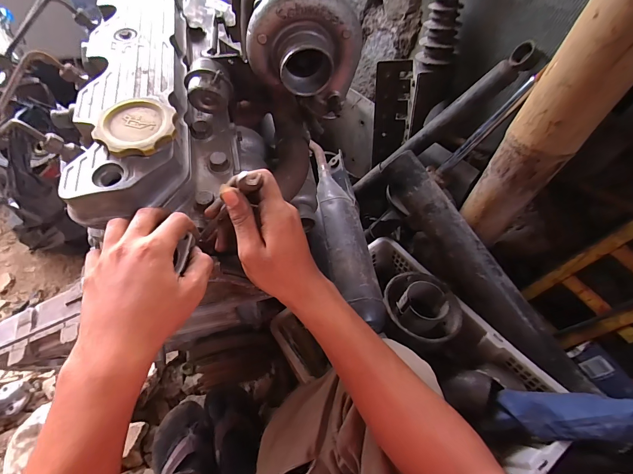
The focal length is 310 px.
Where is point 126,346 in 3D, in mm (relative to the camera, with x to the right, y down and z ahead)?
(-134, 77, 220)

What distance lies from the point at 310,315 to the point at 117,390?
15.6cm

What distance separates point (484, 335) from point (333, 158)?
1.701 feet

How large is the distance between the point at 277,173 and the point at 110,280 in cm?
24.1

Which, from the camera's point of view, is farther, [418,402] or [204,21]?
[204,21]

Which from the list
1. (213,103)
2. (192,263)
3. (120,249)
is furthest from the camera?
(213,103)

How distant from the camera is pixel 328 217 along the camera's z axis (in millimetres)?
651

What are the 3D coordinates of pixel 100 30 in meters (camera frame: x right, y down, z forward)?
(-0.272, -0.261, 0.393)

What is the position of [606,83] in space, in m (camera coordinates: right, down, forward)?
(0.346, -0.184, 0.372)

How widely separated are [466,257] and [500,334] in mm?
150

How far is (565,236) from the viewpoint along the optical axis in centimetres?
60.0

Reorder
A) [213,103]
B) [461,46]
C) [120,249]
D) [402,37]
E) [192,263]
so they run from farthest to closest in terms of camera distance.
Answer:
[402,37], [461,46], [213,103], [192,263], [120,249]

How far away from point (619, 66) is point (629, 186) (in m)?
0.20

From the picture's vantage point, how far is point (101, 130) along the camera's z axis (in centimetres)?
29.9

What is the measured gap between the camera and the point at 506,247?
27.02 inches

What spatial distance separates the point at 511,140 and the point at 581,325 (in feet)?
1.27

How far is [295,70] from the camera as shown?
374mm

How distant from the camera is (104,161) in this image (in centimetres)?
29.7

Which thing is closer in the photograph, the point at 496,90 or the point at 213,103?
the point at 213,103

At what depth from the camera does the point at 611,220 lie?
51.8 centimetres

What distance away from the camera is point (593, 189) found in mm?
542

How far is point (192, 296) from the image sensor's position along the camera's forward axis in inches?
10.53

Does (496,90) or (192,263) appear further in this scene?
(496,90)
